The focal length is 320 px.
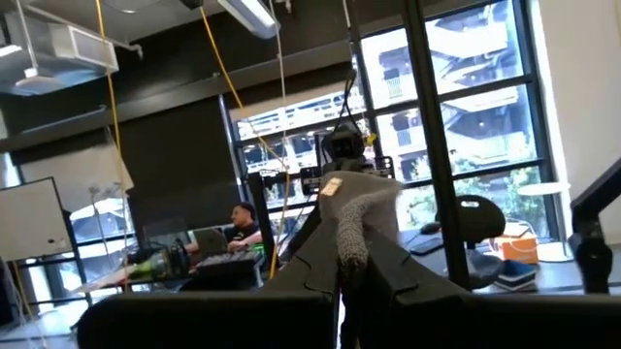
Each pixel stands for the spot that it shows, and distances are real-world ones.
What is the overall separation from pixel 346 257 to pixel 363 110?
9.550 feet

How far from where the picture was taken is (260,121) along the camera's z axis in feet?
9.811

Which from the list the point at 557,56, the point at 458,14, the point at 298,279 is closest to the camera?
the point at 298,279

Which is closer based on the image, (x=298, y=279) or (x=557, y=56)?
(x=298, y=279)

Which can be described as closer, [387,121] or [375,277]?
[375,277]

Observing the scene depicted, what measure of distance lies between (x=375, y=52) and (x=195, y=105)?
69.63 inches

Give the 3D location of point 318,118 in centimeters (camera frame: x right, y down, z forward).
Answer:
(5.3, -54.2, 291.1)

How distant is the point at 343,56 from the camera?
9.006ft

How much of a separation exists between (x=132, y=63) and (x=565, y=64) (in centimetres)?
356.8

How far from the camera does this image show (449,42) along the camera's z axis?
275.0cm

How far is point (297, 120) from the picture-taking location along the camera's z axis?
294.1 cm

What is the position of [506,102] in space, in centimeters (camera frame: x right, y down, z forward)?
(171.0, -66.3, 274.5)

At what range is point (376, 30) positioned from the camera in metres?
2.696

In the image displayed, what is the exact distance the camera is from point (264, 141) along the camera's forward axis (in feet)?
9.871

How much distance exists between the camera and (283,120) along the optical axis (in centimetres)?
295.9

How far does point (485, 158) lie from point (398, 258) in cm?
317.8

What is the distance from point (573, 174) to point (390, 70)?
5.184ft

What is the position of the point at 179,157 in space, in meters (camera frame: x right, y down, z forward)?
(-1.333, -0.197, 3.113)

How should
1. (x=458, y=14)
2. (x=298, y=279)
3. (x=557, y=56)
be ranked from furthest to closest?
(x=458, y=14) > (x=557, y=56) > (x=298, y=279)

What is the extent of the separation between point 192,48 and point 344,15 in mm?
1455

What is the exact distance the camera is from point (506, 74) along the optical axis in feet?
8.897

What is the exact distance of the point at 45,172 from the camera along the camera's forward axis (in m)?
3.333

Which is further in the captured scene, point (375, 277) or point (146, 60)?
point (146, 60)
